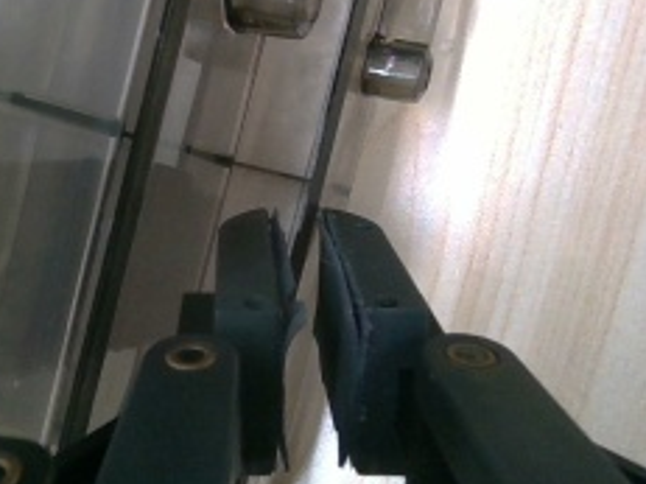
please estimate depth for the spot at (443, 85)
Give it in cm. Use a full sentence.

Along the camera's viewing axis, the spot at (443, 85) is 12.9 centimeters out.

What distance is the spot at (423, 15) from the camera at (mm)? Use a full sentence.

In this image, the depth of the spot at (423, 15) is roughly 116 millimeters.

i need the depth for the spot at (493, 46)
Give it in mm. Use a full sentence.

The spot at (493, 46) appears at a camera distance of 128 millimeters.

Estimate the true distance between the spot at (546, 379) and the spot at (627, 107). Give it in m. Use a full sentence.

The distance separating the spot at (546, 379) and the spot at (627, 107) is roughly 0.055 meters.

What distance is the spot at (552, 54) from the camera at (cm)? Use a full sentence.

From where the picture was taken, the spot at (552, 54) is about 12.6 centimeters away.

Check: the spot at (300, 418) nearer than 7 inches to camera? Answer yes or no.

yes

